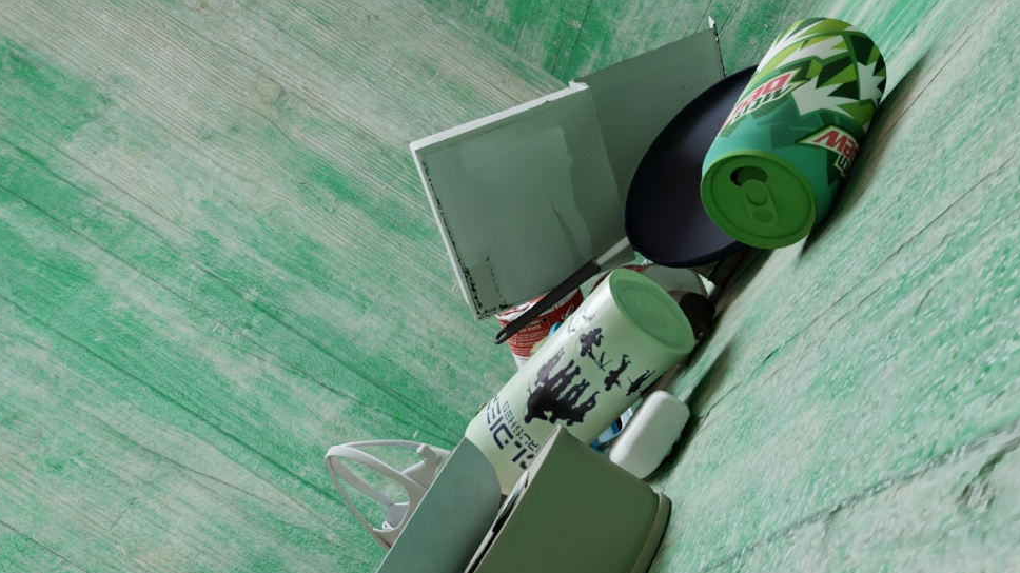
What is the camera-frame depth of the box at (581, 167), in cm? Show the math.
Edge pixels: (427, 198), (724, 76)
True size across the line of sight ≈ 30.1 cm
Size in the image = sqrt((724 - 427)^2 + (198 - 76)^2) = 321 px
Focal length ≈ 970 px
Distance from the camera = focal length * true size / size in the image = 970 * 30.1 / 321 = 91.0 cm
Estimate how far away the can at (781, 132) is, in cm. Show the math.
Edge pixels: (856, 28), (734, 239)
True size across the line of sight ≈ 15.6 cm
Size in the image = sqrt((856 - 734)^2 + (239 - 28)^2) = 244 px
Distance from the camera = focal length * true size / size in the image = 970 * 15.6 / 244 = 62.0 cm
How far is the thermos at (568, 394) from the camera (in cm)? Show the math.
Edge pixels: (497, 479), (677, 299)
True size across the line of sight ≈ 18.6 cm
Size in the image = sqrt((677 - 497)^2 + (479 - 299)^2) = 255 px
Distance from the camera = focal length * true size / size in the image = 970 * 18.6 / 255 = 70.8 cm
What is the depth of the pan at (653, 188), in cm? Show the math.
Edge pixels: (721, 80), (514, 335)
True size across the line of sight ≈ 27.5 cm
Size in the image = sqrt((721 - 514)^2 + (335 - 80)^2) = 328 px
Distance from the camera = focal length * true size / size in the image = 970 * 27.5 / 328 = 81.3 cm
